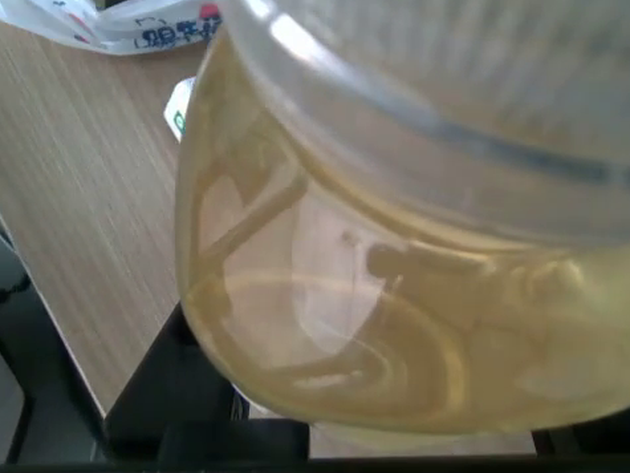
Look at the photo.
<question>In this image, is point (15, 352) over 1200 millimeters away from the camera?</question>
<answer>no</answer>
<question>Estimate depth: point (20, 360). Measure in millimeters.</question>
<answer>827 millimeters</answer>
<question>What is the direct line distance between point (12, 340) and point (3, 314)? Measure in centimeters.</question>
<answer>5.5 centimeters</answer>
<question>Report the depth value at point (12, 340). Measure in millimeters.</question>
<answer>832 millimeters</answer>
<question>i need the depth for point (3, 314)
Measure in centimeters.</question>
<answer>84.1 centimeters</answer>
